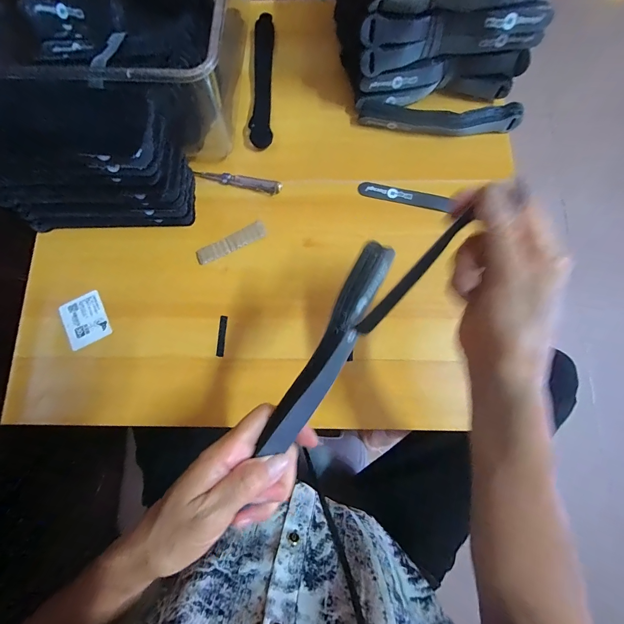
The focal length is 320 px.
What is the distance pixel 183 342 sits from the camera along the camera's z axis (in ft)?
1.223

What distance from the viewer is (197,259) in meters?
0.393

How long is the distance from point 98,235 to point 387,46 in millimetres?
405

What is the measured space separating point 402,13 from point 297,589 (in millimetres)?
548

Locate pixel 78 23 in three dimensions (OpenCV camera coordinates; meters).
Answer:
(-0.290, -0.358, 0.400)

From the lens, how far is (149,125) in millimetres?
306

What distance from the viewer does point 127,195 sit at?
359 millimetres

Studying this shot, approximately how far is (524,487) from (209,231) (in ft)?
1.301

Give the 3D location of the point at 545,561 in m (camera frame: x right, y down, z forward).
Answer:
(0.164, 0.176, 0.227)

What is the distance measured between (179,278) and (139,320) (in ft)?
0.221

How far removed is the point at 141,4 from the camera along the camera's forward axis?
38.1 cm

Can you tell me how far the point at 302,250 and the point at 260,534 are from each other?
29.9cm

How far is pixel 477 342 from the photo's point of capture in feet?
0.730

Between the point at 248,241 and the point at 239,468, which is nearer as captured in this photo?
the point at 239,468

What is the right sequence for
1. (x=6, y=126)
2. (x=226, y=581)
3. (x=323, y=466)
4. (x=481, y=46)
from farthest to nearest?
(x=323, y=466)
(x=481, y=46)
(x=6, y=126)
(x=226, y=581)

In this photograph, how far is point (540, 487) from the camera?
22.3 centimetres

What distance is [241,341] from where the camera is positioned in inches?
14.74

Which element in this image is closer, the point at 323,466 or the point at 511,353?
the point at 511,353

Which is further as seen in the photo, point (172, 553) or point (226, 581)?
point (226, 581)

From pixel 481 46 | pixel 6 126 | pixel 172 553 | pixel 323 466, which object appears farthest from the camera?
pixel 323 466

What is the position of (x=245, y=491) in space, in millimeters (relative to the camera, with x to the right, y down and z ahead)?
(-40, 109, 195)

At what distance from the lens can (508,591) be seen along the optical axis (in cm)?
23.5

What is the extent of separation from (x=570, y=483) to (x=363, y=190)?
6.667ft
